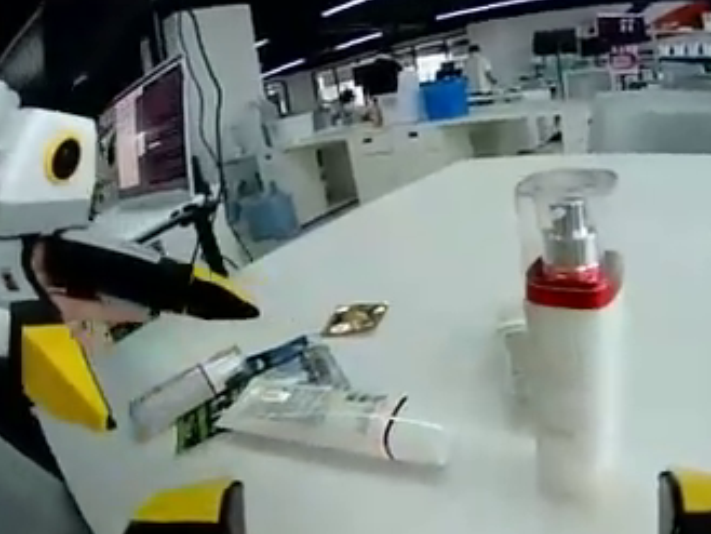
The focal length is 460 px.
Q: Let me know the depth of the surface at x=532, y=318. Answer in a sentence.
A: Seen from the camera, the surface at x=532, y=318 lies at a depth of 177 mm.
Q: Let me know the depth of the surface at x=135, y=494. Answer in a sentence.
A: Seen from the camera, the surface at x=135, y=494 lies at a depth of 291 mm.
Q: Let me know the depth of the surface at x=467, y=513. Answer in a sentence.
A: Seen from the camera, the surface at x=467, y=513 lies at a depth of 215 mm.
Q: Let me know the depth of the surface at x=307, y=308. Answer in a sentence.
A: Seen from the camera, the surface at x=307, y=308 lies at a depth of 537 mm.
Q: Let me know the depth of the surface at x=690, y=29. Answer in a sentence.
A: Seen from the camera, the surface at x=690, y=29 lies at a depth of 3814 mm.
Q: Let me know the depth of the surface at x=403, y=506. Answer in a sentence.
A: Seen from the camera, the surface at x=403, y=506 lies at a depth of 233 mm.
